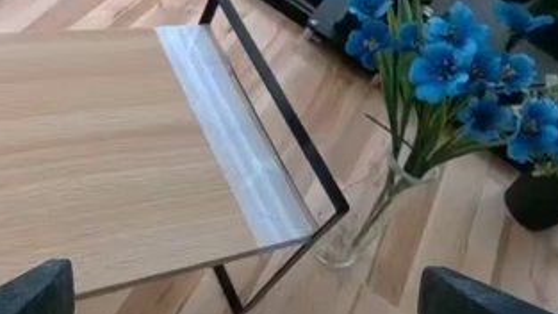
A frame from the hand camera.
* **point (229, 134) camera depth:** 41 cm
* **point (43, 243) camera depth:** 30 cm
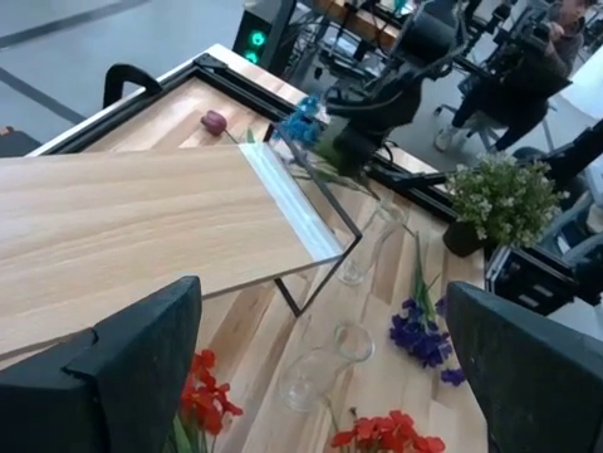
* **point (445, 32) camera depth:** 56 cm
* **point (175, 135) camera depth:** 71 cm
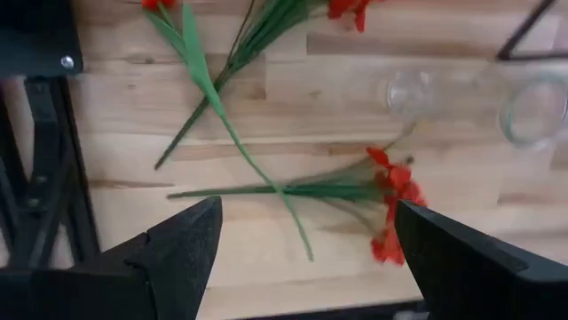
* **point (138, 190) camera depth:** 29 cm
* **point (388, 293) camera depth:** 39 cm
